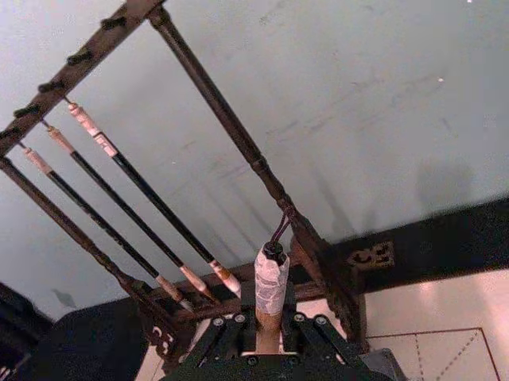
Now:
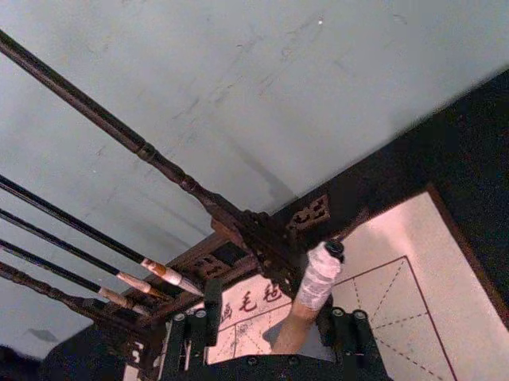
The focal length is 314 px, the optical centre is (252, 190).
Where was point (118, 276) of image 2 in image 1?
[181, 269]
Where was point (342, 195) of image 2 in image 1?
[409, 247]
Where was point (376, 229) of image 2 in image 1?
[446, 292]
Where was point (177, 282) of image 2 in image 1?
[236, 289]
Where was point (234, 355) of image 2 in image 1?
hidden
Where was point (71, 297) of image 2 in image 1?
[124, 274]
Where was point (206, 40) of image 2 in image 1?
[325, 71]
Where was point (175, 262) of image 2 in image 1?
[237, 270]
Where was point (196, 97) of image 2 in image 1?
[295, 119]
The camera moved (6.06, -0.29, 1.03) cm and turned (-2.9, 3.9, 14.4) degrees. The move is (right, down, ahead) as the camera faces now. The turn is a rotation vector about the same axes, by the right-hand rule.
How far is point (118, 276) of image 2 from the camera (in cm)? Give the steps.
In image 1: (181, 269)
Lens distortion: small
Without the rotation = (181, 269) rotated by (2.9, -3.9, -14.4) degrees = (180, 271)
Parallax in x = 180 - 118 = 62 px
Pixels from centre = 180 - 252 = -72 px
Depth = (focal length * move right - pixels from centre * move ahead) / parallax = (314 * 6.06 - (-72) * 1.03) / 62 = (1902.84 - (-74.16)) / 62 = 1977 / 62 = 31.9 cm
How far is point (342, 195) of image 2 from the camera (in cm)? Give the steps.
In image 1: (409, 247)
Lens distortion: small
Without the rotation = (409, 247) rotated by (2.9, -3.9, -14.4) degrees = (390, 193)
Parallax in x = 390 - 342 = 48 px
Pixels from centre = 390 - 252 = 138 px
Depth = (focal length * move right - pixels from centre * move ahead) / parallax = (314 * 6.06 - 138 * 1.03) / 48 = (1902.84 - 142.14) / 48 = 1760.7 / 48 = 36.7 cm
